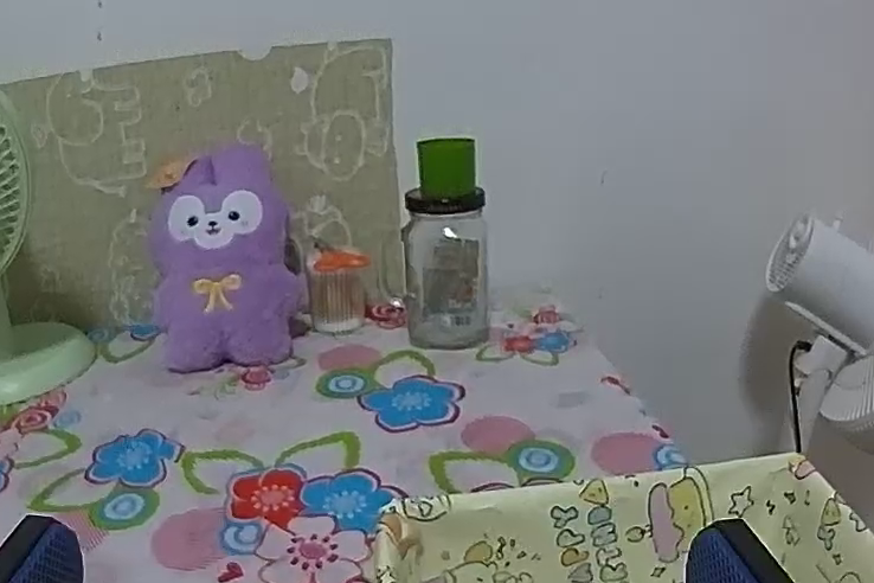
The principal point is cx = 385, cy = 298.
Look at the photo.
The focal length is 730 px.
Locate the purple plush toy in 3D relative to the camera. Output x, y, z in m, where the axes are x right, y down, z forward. [-0.140, -0.016, 0.646]
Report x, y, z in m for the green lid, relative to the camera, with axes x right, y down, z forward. [0.054, -0.136, 0.621]
